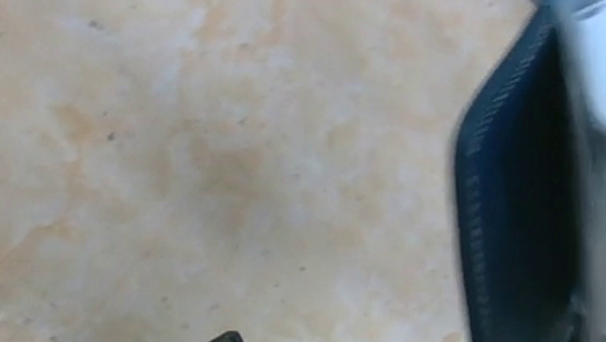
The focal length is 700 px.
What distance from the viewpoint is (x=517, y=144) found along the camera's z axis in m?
0.129

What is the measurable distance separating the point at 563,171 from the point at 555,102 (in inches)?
0.66

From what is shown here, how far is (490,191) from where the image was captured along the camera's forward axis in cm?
12.0

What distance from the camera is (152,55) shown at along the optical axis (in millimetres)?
391

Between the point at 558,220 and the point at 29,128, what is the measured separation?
25.6 centimetres

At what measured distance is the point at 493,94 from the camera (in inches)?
4.83

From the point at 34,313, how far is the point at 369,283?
0.576 ft

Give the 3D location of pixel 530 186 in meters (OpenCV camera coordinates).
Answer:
(0.045, 0.003, 0.135)

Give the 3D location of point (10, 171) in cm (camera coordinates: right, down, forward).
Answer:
(-11.8, 0.2, 32.5)

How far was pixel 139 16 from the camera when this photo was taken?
1.301 ft

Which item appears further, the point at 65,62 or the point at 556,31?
the point at 65,62

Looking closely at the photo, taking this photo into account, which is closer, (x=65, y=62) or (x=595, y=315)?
(x=595, y=315)

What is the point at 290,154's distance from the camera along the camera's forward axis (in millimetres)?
413

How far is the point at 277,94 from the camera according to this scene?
427 millimetres

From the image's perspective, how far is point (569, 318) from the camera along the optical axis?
0.164 m

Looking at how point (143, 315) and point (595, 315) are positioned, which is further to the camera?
point (143, 315)

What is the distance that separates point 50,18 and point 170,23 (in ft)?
0.200

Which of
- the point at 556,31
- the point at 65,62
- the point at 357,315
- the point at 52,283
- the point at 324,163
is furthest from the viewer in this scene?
the point at 324,163

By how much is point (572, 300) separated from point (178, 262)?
221 mm

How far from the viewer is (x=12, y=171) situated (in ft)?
1.068

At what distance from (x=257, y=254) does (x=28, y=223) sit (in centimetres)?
10.5

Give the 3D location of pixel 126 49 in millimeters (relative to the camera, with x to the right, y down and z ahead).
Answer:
(-84, -59, 383)

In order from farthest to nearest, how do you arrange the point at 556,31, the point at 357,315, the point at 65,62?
the point at 357,315 > the point at 65,62 > the point at 556,31
